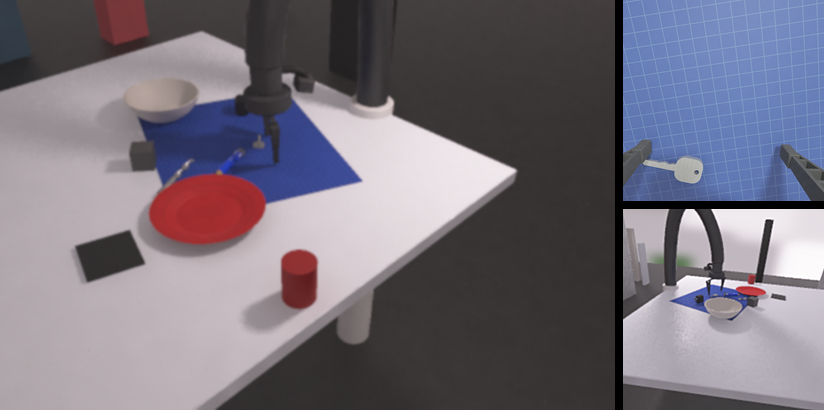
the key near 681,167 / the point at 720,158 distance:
0.032 meters
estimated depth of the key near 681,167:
0.123 meters
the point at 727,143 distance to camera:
0.125 meters
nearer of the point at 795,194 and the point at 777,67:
the point at 777,67
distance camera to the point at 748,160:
0.129 meters
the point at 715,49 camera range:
0.111 meters
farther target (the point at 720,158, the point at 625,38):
the point at 720,158
